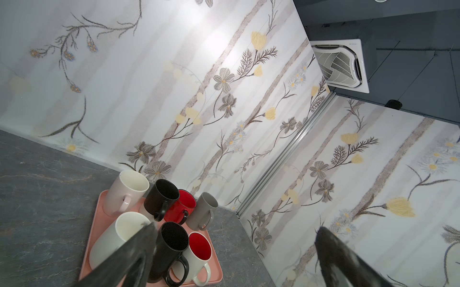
**Does the robot need to move its hand up or down, as its camera sees things, to point at the black mug seen at (173, 236)?**
down

**The black mug seen at (173, 236) - right of the hand or not?**
no

**How far ahead of the fingertips is the white mug seen at (130, 222), measured along the gripper's pointing direction?**
193 mm

**How far must the jaws travel forward to reach the level of the black mug seen at (173, 236)?**
221 mm

**how much left or right till im lined up with the white mug seen at (130, 222)**
left by 239 mm

